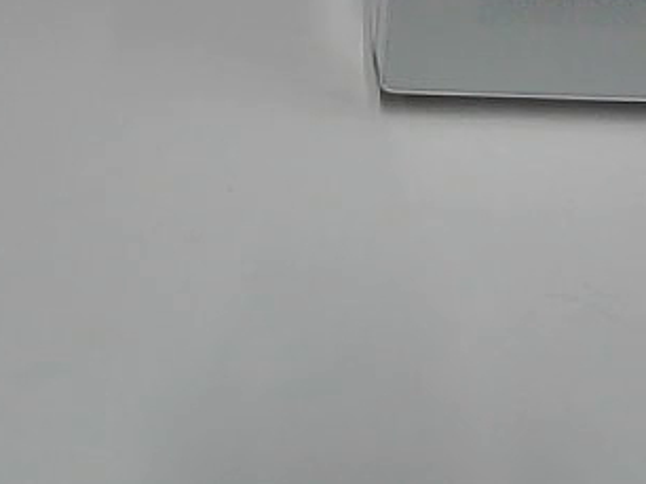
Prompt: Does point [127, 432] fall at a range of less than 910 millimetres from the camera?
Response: yep

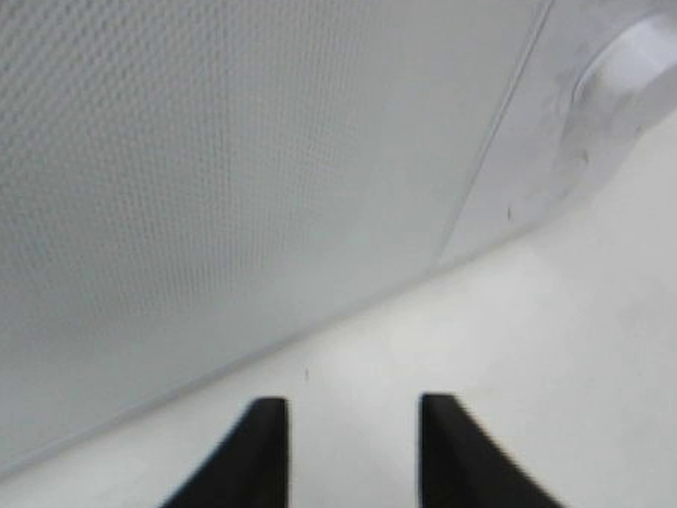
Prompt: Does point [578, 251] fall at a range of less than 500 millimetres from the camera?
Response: yep

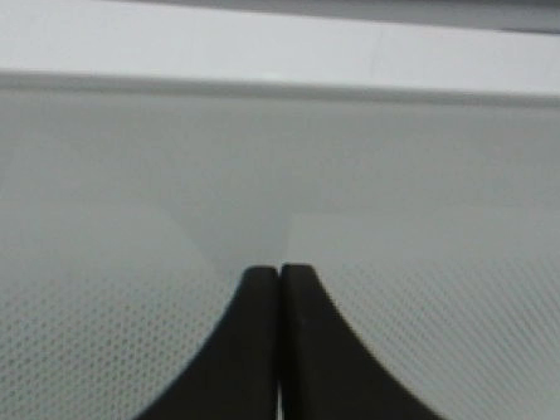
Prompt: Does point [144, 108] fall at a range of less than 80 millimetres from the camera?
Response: nope

